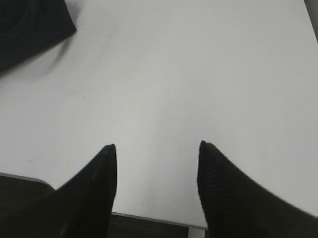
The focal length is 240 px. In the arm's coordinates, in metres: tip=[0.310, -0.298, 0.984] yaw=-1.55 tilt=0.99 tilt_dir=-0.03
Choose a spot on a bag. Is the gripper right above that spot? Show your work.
Bag: pixel (30, 27)
Spot straight below the gripper: (142, 222)
Offset right in the image ≈ -0.189 m
Offset up in the image ≈ 0.289 m
Image right, in the arm's axes = (cos(yaw), sin(yaw)) = (cos(-1.55), sin(-1.55)) = (0.021, -1.000)
Image up, in the arm's axes = (-sin(yaw), cos(yaw)) = (1.000, 0.021)
Move = offset right × image right + offset up × image up = -0.189 × (0.021, -1.000) + 0.289 × (1.000, 0.021) = (0.285, 0.195) m
Goal = tip + move = (0.310, -0.298) + (0.285, 0.195) = (0.595, -0.103) m
Distance to move = √(0.285² + 0.195²) = 0.345 m
Lined up (within 0.02 m)? 0.345 ≥ 0.02, so no
